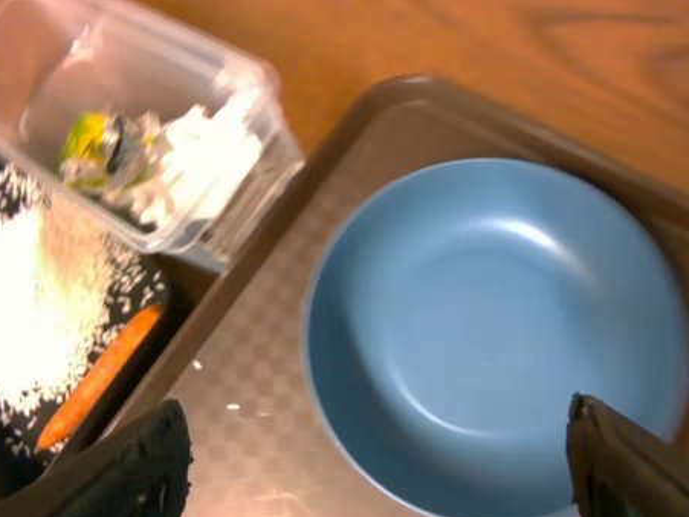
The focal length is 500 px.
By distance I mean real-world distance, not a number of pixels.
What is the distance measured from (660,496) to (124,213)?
0.36 meters

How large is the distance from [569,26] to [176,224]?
31.7cm

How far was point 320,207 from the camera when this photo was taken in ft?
1.21

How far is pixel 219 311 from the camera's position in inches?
14.08

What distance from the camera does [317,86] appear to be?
15.96 inches

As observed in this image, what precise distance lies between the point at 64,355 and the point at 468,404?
301 mm

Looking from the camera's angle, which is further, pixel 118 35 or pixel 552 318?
pixel 118 35

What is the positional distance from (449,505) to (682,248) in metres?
0.21

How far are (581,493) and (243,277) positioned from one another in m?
0.30

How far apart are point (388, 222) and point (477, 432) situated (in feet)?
0.45

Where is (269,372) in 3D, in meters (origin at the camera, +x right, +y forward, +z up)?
(-0.050, 0.340, -0.077)

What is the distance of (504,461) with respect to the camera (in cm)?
28.0

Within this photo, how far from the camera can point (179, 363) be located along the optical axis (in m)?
0.35

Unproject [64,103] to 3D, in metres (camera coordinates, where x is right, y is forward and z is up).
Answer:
(-0.259, 0.470, 0.144)

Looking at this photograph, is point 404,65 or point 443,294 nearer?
point 443,294

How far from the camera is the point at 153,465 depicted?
84mm

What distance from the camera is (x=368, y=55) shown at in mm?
402

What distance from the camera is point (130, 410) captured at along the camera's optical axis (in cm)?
34.4

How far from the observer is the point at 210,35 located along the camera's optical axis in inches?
17.83

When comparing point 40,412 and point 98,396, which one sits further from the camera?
point 40,412

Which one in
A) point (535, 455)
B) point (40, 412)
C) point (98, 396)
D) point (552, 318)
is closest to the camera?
point (535, 455)

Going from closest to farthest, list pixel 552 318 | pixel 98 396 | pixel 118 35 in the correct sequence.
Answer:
pixel 552 318 → pixel 98 396 → pixel 118 35

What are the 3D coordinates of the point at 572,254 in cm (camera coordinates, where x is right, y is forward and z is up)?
(14.2, 30.1, 0.2)
